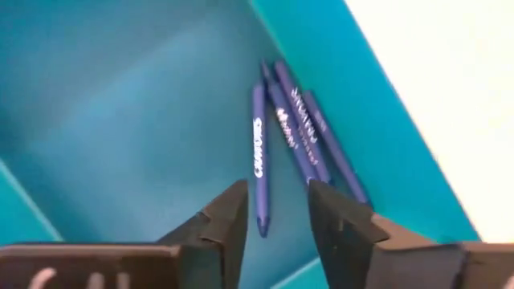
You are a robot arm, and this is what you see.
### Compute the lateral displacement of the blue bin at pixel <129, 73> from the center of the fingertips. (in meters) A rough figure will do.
0.08 meters to the left.

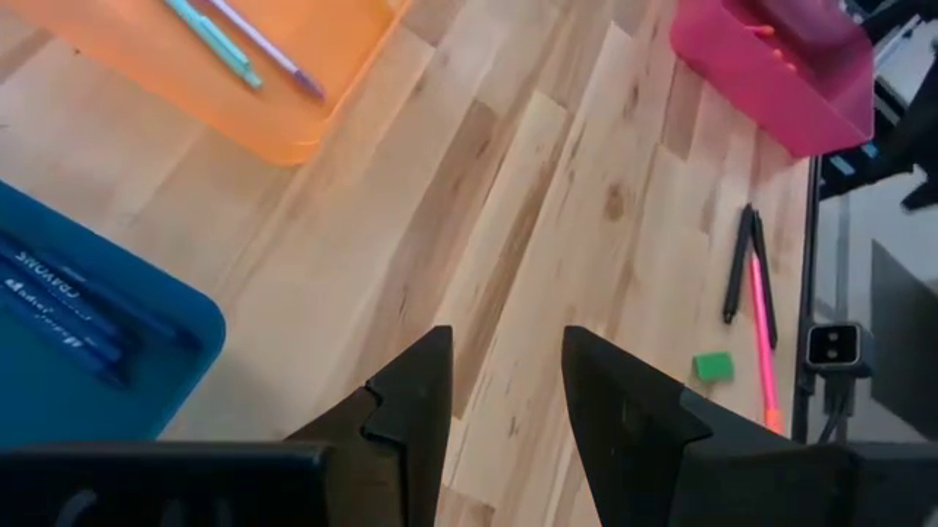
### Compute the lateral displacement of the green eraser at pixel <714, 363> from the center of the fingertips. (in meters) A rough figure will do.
0.20 meters to the right.

